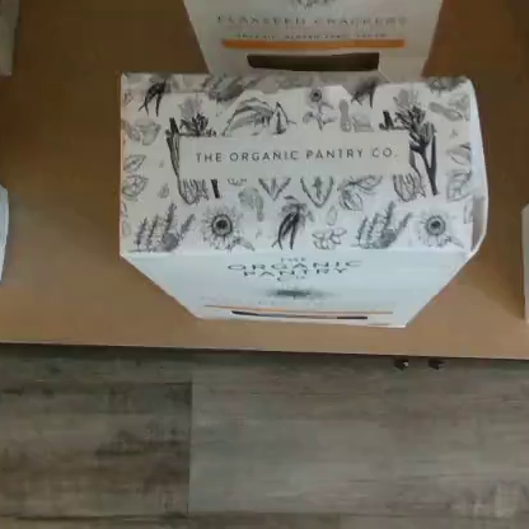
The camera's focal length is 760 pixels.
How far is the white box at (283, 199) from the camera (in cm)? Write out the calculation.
True size ≈ 12.2 cm
Opposite edges: (121, 195), (486, 204)
Apparent size = √((486 - 121)² + (204 - 195)²) = 365 px
Distance = focal length · true size / apparent size = 760 · 12.2 / 365 = 25.4 cm
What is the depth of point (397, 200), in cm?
25.2
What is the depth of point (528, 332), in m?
0.429
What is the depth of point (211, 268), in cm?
27.8
